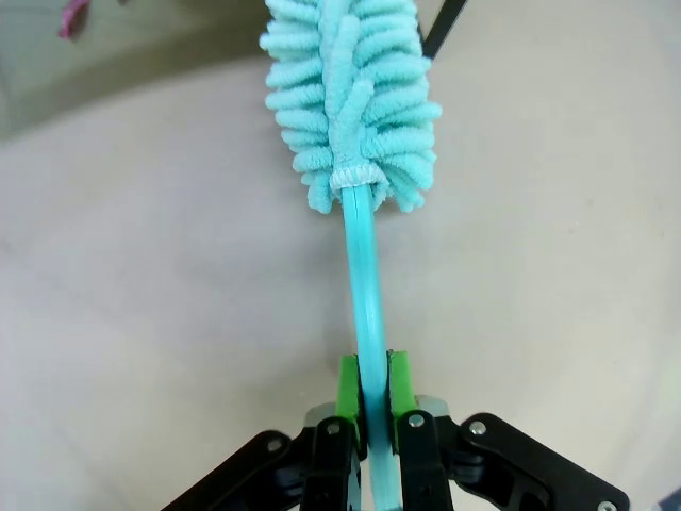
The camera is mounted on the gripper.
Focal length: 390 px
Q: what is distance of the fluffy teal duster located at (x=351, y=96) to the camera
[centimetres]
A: Roughly 11.8 centimetres.
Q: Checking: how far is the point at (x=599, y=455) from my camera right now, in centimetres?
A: I'd estimate 22.8 centimetres.
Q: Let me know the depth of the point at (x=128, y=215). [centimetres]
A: Around 20.1 centimetres.
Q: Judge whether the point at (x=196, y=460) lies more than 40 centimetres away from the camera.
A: no
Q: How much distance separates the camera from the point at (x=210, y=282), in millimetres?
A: Roughly 206 millimetres.
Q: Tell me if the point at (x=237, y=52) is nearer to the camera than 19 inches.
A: yes
